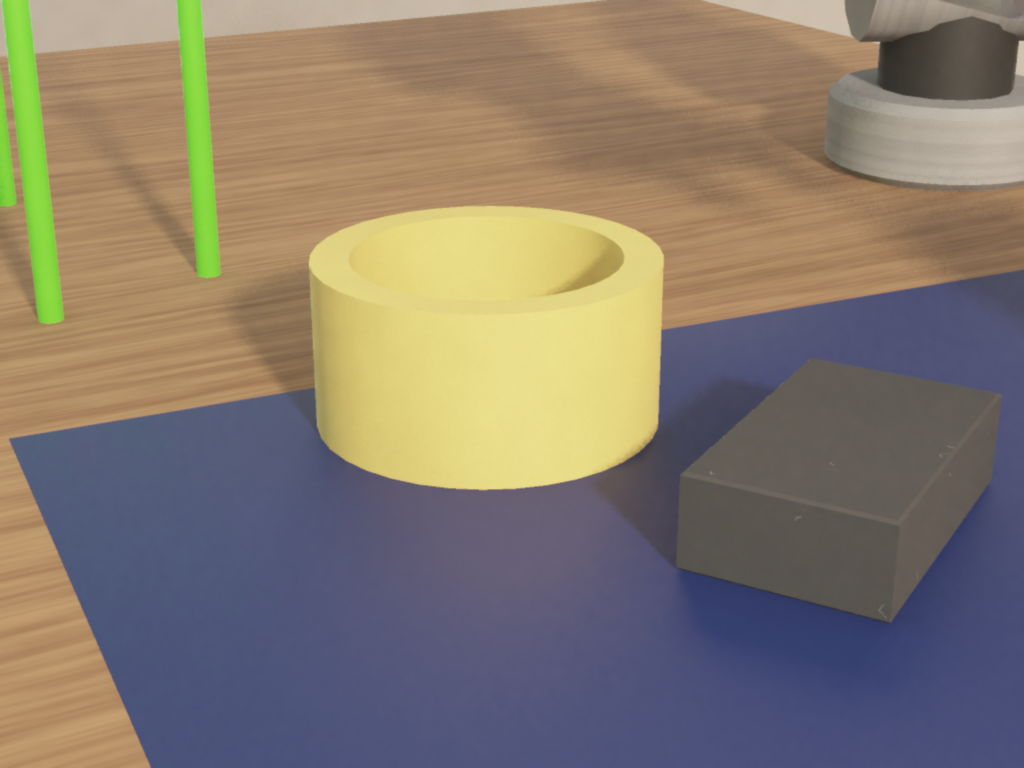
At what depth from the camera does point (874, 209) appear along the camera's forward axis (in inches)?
26.40

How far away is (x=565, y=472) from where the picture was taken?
433 mm

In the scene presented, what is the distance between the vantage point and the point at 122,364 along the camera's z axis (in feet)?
1.684

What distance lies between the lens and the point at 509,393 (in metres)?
0.420

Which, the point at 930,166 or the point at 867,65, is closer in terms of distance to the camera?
the point at 930,166

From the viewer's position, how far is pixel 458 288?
49.9 centimetres

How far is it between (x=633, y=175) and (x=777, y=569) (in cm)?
37.0

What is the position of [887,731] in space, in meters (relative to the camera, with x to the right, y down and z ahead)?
(0.074, 0.069, 0.328)

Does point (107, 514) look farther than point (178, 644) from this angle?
Yes

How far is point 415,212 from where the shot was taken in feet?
1.626

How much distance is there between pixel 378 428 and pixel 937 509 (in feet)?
0.470

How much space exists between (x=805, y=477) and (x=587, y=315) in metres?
0.075

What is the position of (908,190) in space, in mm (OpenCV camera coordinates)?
(167, -81, 697)

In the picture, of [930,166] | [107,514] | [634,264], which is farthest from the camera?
[930,166]

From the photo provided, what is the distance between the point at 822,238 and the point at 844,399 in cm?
22.6

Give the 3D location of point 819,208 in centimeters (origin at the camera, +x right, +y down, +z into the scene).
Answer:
(12.5, -7.1, 67.2)

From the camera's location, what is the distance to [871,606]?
0.366 meters

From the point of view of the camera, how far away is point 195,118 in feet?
1.871

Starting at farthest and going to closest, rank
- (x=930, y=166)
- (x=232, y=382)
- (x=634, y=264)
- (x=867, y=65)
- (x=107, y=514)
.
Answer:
1. (x=867, y=65)
2. (x=930, y=166)
3. (x=232, y=382)
4. (x=634, y=264)
5. (x=107, y=514)

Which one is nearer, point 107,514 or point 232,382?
point 107,514

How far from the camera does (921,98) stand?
2.299ft

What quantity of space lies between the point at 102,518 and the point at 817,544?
177 mm

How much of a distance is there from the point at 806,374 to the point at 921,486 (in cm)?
6.9
